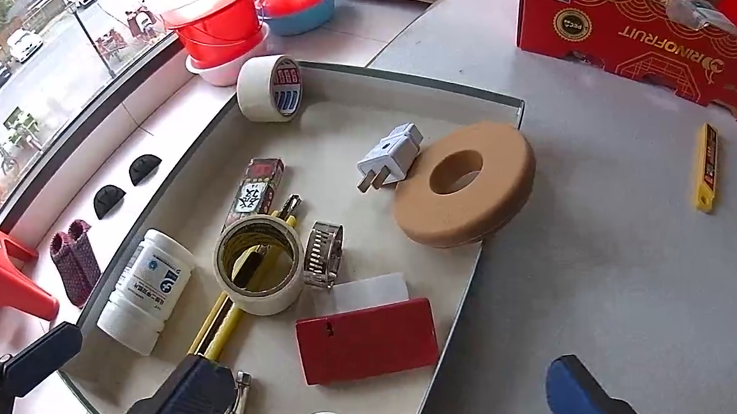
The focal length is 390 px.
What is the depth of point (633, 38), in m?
0.253
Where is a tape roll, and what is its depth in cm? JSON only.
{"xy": [260, 264], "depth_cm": 21.2}
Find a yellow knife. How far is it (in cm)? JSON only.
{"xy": [706, 168], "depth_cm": 22.3}
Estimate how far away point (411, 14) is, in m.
1.314
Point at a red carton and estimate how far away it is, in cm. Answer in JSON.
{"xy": [652, 37], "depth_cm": 24.2}
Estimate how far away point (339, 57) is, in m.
1.227
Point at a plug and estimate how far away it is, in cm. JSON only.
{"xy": [390, 159], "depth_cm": 22.1}
